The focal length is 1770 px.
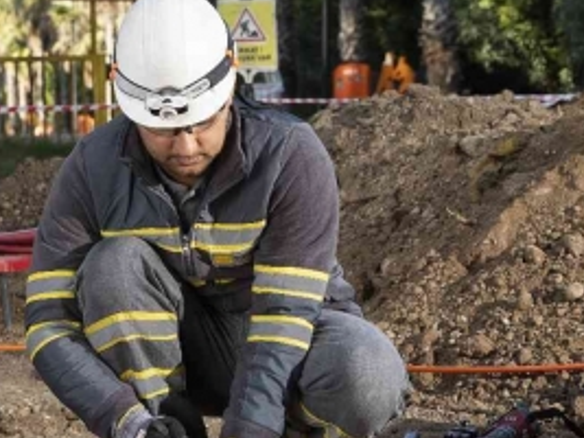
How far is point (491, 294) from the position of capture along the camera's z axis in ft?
24.5

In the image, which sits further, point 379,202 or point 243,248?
point 379,202

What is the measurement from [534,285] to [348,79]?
2057cm

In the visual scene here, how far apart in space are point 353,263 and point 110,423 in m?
4.49

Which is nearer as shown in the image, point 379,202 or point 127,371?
point 127,371

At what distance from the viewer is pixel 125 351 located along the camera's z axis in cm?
429

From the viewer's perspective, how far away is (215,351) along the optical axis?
14.8 ft

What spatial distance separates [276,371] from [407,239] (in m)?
4.43

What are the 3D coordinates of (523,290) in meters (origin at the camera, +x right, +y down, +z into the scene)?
(0.97, 0.30, 7.37)

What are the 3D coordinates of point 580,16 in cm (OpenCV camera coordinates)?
(507, -356, 3104)

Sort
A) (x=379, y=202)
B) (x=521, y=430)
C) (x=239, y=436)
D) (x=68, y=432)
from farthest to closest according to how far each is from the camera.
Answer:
(x=379, y=202) → (x=68, y=432) → (x=521, y=430) → (x=239, y=436)

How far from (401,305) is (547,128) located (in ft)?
5.57

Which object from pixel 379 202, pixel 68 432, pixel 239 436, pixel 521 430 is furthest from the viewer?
pixel 379 202

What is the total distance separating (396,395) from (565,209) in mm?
3664

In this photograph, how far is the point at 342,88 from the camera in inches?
1092

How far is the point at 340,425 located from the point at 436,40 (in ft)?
74.4

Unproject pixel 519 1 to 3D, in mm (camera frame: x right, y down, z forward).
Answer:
(4347, -4159, 33773)

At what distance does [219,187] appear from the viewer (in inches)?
166

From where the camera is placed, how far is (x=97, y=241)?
14.3ft

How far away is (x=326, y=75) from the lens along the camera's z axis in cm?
3492

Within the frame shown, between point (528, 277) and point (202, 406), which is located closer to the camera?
point (202, 406)

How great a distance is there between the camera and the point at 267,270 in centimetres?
420

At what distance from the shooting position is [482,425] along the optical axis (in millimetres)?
6066
